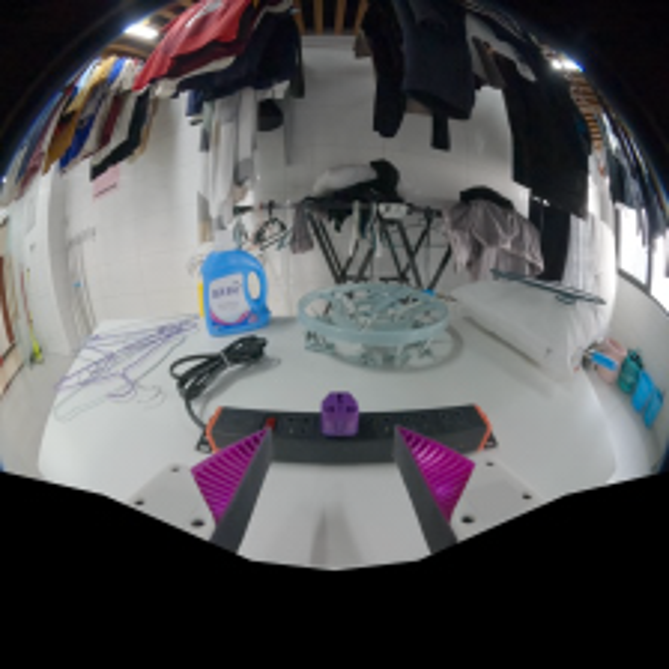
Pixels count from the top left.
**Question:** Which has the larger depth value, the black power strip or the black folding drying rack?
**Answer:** the black folding drying rack

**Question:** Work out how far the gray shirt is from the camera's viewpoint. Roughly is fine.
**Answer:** 0.96 metres

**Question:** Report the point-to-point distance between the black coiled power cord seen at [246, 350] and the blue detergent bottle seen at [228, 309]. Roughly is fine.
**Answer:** 0.16 metres

